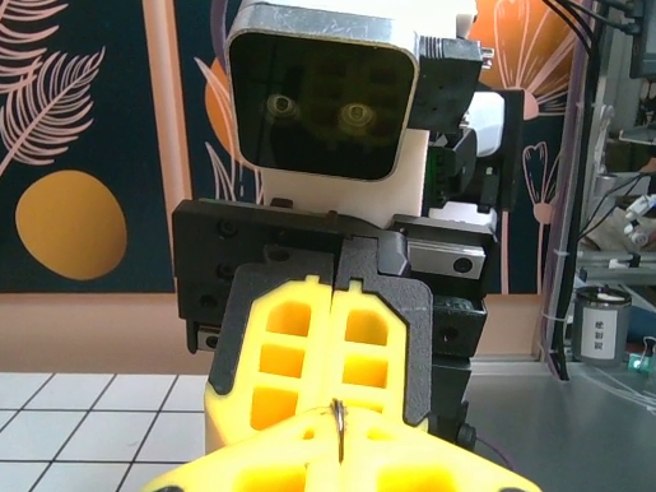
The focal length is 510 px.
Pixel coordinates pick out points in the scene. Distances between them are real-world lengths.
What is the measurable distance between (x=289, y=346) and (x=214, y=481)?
54 mm

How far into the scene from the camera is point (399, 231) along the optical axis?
0.166 metres

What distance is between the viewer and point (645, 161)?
728mm

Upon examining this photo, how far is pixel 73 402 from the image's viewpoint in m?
0.728

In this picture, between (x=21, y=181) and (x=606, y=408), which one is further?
(x=21, y=181)

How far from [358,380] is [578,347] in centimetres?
79.7

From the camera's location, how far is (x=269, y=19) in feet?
0.372

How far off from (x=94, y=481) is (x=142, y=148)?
456 mm

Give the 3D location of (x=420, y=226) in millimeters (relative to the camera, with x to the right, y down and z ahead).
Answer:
(30, -6, 165)

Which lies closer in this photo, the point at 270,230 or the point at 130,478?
the point at 270,230

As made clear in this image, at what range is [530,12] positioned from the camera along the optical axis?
0.680 m

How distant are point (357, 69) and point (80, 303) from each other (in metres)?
0.843

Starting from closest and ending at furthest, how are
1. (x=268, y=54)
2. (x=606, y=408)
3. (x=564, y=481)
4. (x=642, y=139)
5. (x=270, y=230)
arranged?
(x=268, y=54) < (x=270, y=230) < (x=564, y=481) < (x=642, y=139) < (x=606, y=408)

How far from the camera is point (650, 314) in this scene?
816mm

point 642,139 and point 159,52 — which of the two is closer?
point 642,139

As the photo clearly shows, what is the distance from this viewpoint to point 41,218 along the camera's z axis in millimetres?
793

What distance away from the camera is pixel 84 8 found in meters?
0.695

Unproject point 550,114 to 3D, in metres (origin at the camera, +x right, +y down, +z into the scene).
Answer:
(0.321, -0.190, 0.723)

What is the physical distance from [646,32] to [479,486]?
0.623m

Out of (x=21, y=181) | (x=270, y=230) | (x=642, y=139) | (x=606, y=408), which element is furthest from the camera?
(x=21, y=181)

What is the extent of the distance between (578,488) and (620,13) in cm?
56.5

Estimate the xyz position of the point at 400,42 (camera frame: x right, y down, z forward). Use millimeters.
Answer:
(16, -44, 110)

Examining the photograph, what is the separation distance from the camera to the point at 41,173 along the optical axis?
77.1cm
